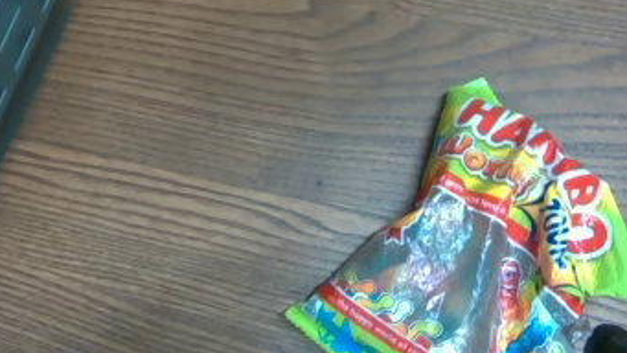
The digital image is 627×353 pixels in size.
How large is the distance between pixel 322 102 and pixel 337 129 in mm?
19

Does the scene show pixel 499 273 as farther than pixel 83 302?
No

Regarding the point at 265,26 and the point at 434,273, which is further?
the point at 265,26

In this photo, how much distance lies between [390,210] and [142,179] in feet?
0.453

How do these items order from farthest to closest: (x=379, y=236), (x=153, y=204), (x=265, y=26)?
(x=265, y=26) → (x=153, y=204) → (x=379, y=236)

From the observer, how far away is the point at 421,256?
0.283 metres

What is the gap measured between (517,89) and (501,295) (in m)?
0.126

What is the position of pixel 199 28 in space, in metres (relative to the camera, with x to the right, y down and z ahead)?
(-0.070, -0.090, 0.355)

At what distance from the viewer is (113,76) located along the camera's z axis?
0.347 metres

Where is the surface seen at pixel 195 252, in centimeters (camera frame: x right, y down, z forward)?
(-6.4, 4.1, 31.9)

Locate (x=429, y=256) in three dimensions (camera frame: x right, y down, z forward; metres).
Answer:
(0.052, 0.036, 0.282)

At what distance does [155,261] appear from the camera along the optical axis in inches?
12.53

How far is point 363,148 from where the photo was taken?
33.4 centimetres

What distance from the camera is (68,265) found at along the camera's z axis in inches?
12.51

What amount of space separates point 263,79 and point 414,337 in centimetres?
16.4

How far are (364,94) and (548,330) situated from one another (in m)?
0.152

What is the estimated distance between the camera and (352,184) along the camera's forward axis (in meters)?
0.329

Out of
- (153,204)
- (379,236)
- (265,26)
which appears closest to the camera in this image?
(379,236)

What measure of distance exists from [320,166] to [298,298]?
72 mm

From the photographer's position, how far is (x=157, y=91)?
1.129 ft

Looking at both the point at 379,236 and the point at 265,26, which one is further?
the point at 265,26

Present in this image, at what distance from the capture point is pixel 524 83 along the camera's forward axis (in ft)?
1.128

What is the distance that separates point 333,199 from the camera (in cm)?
32.7
